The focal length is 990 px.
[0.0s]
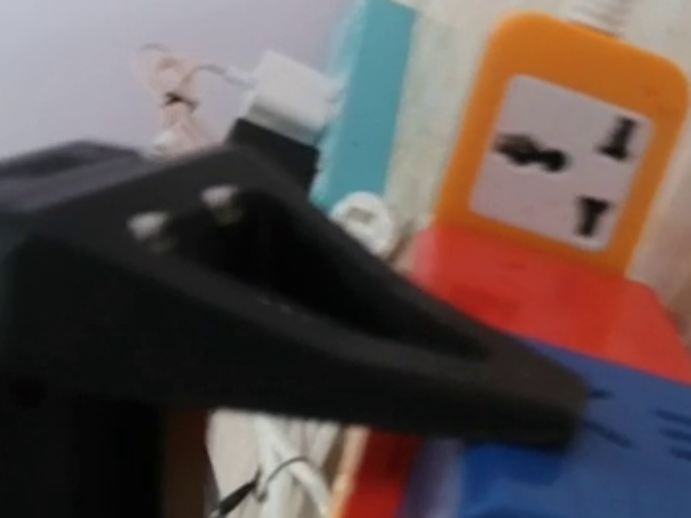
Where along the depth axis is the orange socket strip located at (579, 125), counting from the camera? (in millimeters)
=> 219mm.
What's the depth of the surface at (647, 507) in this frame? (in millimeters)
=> 120mm.
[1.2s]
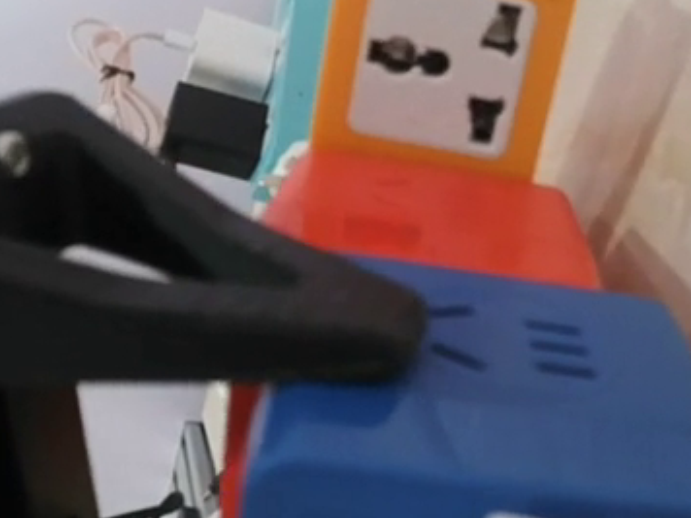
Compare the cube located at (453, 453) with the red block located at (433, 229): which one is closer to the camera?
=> The cube.
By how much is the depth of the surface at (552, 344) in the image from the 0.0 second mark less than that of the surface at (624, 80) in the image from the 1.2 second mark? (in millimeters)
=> 60mm.
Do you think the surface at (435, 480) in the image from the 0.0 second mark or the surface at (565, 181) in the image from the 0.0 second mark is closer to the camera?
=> The surface at (435, 480) in the image from the 0.0 second mark.
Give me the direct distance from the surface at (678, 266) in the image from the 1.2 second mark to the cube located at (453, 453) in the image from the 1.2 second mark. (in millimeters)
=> 104mm.
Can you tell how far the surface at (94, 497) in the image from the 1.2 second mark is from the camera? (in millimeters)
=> 190mm.
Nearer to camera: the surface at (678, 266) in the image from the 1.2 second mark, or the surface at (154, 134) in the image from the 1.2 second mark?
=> The surface at (678, 266) in the image from the 1.2 second mark.
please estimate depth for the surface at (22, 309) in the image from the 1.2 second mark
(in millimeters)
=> 106mm.
